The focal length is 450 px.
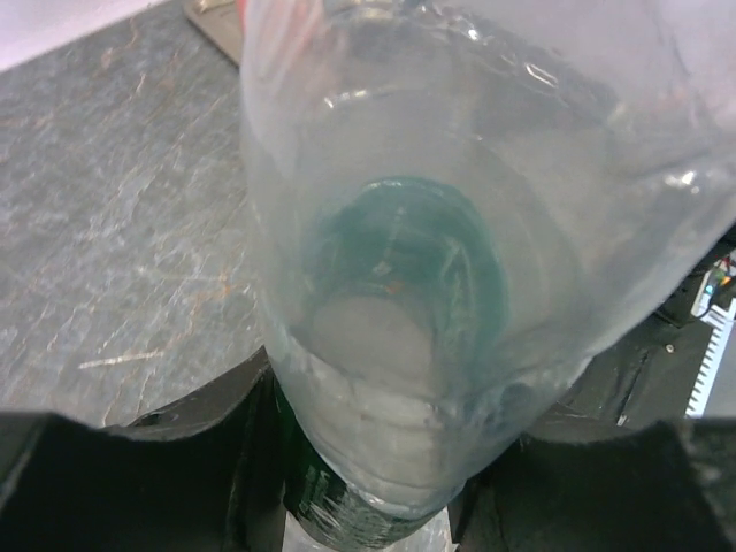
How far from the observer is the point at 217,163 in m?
0.50

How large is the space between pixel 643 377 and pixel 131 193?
1.817ft

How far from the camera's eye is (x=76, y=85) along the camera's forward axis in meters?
0.53

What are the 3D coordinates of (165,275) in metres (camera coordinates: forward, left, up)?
(0.429, 0.200, 0.002)

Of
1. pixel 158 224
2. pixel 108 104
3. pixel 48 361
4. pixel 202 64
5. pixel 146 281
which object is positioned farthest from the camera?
pixel 202 64

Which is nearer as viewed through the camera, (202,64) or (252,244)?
(252,244)

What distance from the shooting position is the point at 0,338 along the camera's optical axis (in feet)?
1.25

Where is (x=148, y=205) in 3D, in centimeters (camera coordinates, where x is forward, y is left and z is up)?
(46.6, 23.4, 7.5)

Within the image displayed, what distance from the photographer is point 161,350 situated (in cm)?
39.4

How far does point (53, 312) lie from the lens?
397mm

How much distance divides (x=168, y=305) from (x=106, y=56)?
372 mm

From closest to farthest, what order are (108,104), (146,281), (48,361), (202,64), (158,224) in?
(48,361) → (146,281) → (158,224) → (108,104) → (202,64)

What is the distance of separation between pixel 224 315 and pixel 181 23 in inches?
17.90

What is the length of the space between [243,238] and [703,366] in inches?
19.26

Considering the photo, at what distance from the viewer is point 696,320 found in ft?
1.59

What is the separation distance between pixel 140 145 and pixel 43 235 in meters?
0.14

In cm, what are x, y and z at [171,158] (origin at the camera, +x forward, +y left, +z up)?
(50.0, 22.6, 13.4)

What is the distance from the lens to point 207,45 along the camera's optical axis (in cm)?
60.2

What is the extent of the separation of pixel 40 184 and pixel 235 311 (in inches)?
9.90

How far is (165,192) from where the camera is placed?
476 mm

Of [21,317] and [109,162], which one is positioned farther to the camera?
[109,162]

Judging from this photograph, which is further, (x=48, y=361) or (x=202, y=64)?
(x=202, y=64)

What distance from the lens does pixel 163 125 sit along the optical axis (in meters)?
0.52
